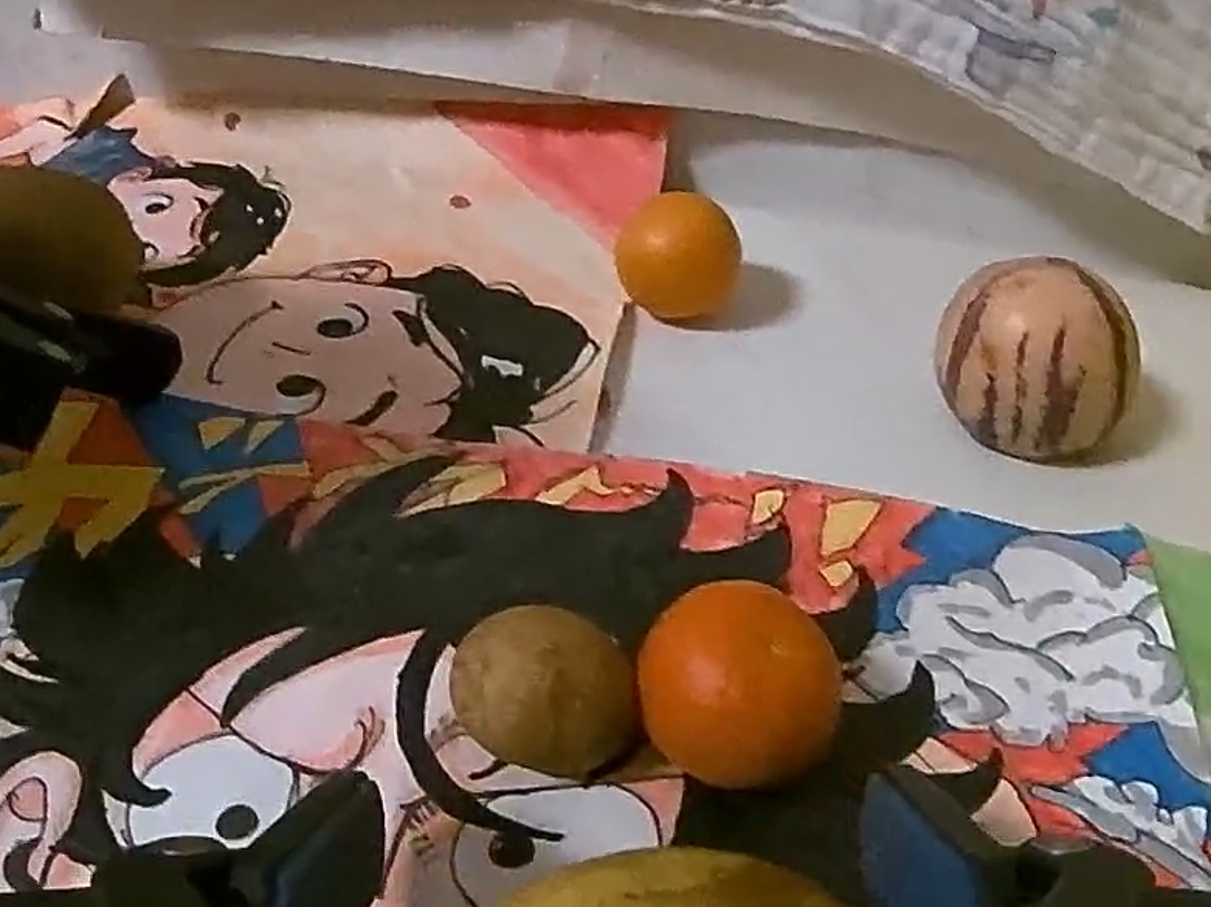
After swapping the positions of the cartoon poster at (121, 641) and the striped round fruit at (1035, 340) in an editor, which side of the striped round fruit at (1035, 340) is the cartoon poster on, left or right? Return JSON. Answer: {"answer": "right"}
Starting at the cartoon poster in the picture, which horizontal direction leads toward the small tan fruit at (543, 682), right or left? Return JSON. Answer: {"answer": "right"}
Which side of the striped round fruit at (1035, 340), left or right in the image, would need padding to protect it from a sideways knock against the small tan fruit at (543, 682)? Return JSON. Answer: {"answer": "left"}
